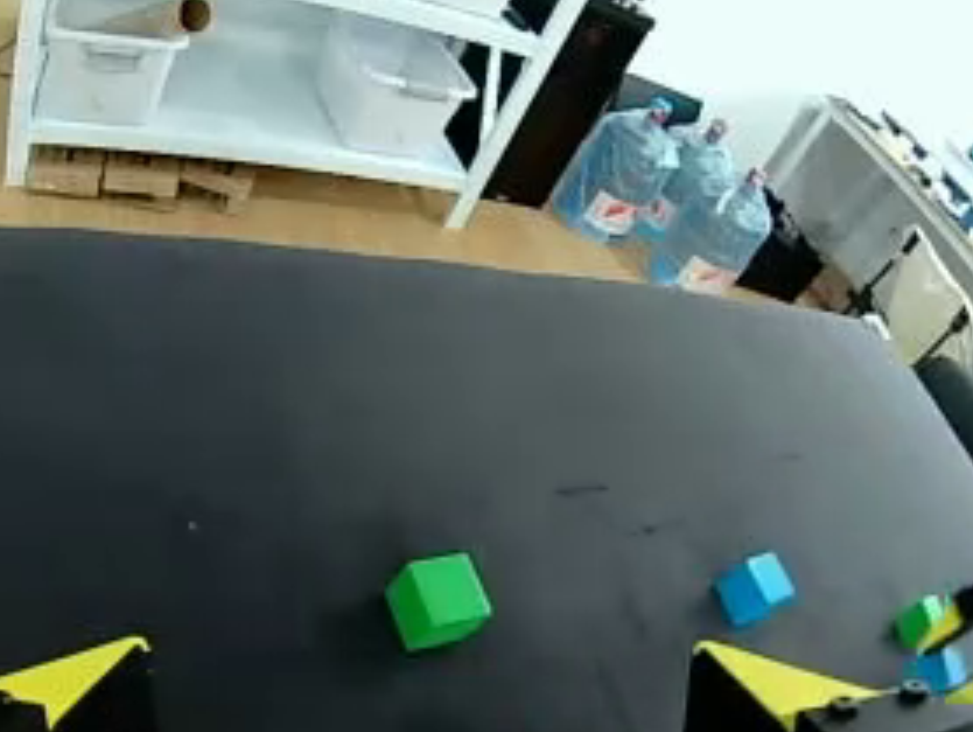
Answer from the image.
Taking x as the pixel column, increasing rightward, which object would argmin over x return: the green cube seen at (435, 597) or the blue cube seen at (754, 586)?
The green cube
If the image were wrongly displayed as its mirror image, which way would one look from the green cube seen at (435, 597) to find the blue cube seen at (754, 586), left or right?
Left
